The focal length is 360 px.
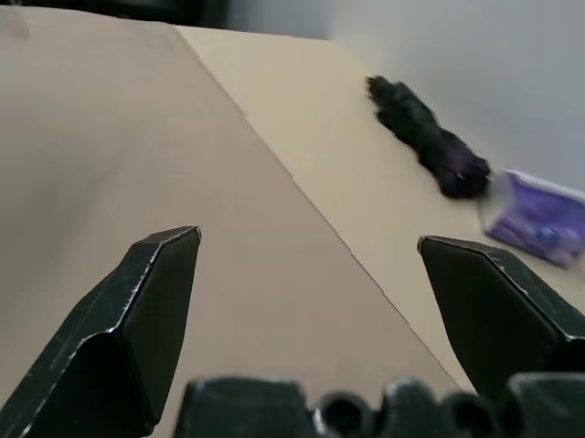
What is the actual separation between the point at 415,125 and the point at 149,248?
1.850 feet

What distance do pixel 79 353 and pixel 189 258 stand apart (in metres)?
0.042

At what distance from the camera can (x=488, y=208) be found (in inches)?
18.90

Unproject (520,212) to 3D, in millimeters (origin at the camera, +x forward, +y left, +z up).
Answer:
(456, -296, 6)

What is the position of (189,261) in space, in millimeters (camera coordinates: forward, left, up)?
(94, 26, -12)

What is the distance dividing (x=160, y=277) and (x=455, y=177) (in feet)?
1.650

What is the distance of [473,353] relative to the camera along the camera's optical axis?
0.077 m

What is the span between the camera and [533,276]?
0.068 meters

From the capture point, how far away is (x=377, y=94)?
644 millimetres

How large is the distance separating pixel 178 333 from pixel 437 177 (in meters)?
0.510

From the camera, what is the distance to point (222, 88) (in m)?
0.544

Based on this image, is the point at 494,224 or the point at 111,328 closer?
the point at 111,328

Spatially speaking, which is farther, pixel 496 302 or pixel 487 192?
pixel 487 192

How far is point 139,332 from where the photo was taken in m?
0.061

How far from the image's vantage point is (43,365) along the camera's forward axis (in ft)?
0.173

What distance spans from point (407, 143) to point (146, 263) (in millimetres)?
583

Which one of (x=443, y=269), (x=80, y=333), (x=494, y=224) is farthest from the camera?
(x=494, y=224)

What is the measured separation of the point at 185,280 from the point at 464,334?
66mm

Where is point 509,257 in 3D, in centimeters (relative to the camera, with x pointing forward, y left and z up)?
(7.3, -4.5, -0.8)

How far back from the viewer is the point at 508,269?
0.229 feet

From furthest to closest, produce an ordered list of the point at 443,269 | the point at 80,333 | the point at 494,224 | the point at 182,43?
the point at 182,43 > the point at 494,224 > the point at 443,269 > the point at 80,333

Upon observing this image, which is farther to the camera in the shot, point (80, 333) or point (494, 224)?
point (494, 224)

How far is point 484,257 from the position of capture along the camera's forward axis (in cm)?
7.4
